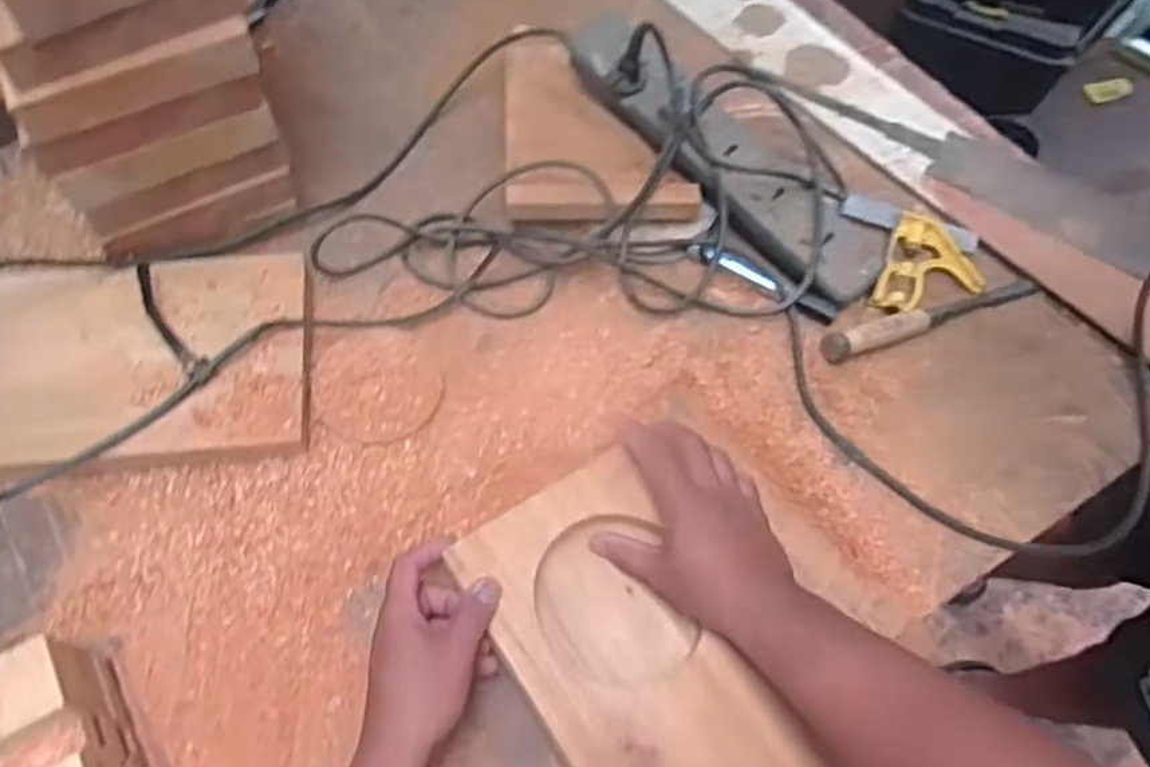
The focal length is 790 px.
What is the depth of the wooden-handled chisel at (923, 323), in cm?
67.4
